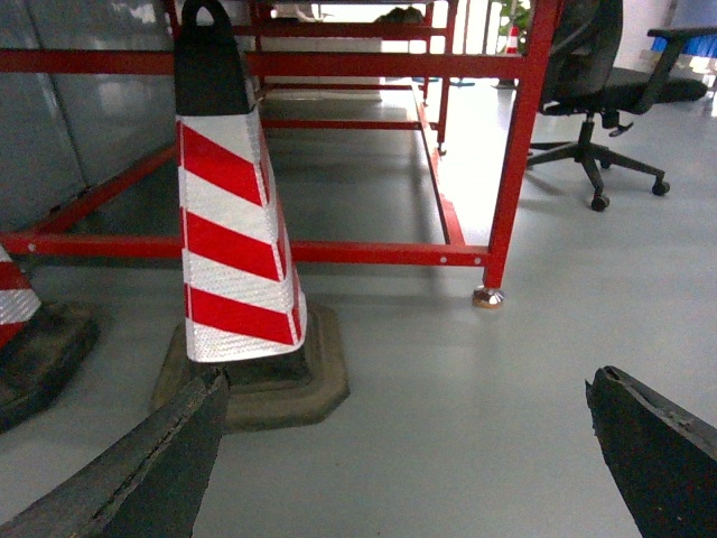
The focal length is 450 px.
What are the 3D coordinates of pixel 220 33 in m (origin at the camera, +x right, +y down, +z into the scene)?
(-0.202, -0.345, 0.621)

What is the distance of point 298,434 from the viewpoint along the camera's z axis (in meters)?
0.798

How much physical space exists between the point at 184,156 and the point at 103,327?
608 millimetres

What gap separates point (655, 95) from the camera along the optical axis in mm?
1512

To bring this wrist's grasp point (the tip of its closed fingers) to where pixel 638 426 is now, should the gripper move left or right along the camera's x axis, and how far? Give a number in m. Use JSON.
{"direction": "right", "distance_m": 0.042}

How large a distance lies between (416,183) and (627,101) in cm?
82.1

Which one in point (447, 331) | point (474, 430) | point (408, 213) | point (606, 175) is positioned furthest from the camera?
point (606, 175)

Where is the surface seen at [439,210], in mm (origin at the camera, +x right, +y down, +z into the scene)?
(222, -212, 1352)

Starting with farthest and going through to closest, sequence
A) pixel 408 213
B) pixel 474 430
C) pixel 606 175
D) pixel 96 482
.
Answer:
pixel 606 175 → pixel 408 213 → pixel 474 430 → pixel 96 482

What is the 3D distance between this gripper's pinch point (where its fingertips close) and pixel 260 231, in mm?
656

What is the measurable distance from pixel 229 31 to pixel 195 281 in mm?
378

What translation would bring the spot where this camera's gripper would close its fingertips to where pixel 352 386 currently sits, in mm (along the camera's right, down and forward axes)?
(-36, 188, 799)

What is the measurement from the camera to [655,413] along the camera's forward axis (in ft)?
0.274

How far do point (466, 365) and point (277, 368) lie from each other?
39.6 centimetres

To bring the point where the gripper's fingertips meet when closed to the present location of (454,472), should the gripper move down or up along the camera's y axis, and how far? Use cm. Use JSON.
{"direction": "down", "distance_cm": 29.2}

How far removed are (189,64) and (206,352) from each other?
1.512ft

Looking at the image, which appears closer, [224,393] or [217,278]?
[224,393]

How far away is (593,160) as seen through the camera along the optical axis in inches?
70.28

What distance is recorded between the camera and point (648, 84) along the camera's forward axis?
150.8 centimetres

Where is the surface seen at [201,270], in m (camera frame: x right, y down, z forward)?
(-0.268, -0.017, 0.732)

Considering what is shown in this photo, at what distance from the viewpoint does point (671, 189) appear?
188.1 cm

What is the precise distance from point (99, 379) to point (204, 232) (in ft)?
1.472

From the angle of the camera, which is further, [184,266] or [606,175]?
[606,175]

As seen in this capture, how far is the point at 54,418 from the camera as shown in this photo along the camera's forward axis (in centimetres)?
82.6

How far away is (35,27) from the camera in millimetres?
1331

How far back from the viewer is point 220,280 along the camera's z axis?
0.743m

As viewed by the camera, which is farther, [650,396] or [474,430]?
[474,430]
